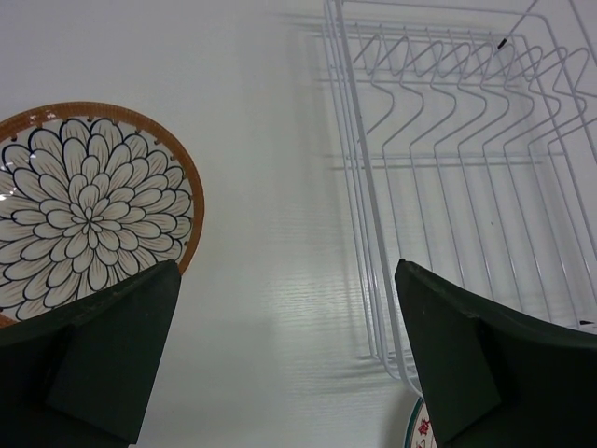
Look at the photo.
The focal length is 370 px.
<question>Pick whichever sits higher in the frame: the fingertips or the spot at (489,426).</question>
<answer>In the frame, the fingertips appear higher than the spot at (489,426).</answer>
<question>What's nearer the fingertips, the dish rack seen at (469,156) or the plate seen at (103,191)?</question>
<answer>I'd say the plate.</answer>
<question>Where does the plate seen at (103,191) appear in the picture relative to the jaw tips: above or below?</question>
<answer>In the picture, the plate seen at (103,191) is above the jaw tips.</answer>
